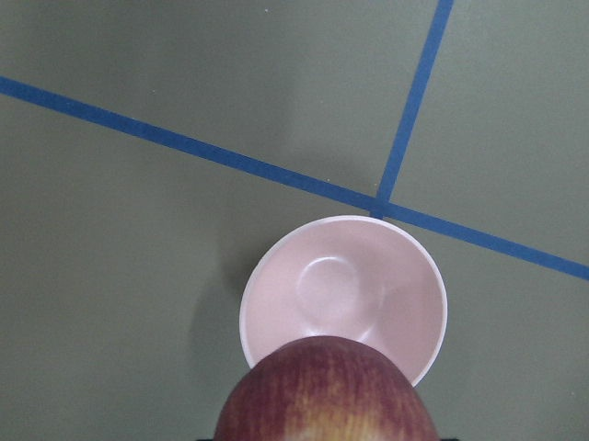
(1) From the camera, how far is the surface at x=519, y=330? Report lengths in cm. Answer in JSON.
Solution: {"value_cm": 31.9}
(2) how far away is the surface at x=587, y=223 from the camera in this shot
Report lengths in cm. Answer in JSON.
Solution: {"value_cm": 31.2}
(3) Is the surface at x=282, y=400 or is the surface at x=548, y=365 the farther one from the camera? Answer in JSON.
Solution: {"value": "surface at x=548, y=365"}
(4) What's the depth to the surface at x=204, y=63? Report lengths in cm. Answer in JSON.
Solution: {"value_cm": 27.0}
(5) So how far is the surface at x=204, y=63 from the surface at x=282, y=400? Report lengths in cm. Answer in JSON.
Solution: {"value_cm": 21.5}
(6) The surface at x=102, y=422 — depth? Report lengths in cm. Answer in JSON.
Solution: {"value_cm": 29.5}
(7) Give the depth of the surface at x=121, y=387 relative to the camera. Report lengths in cm. Answer in JSON.
Solution: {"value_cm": 29.3}
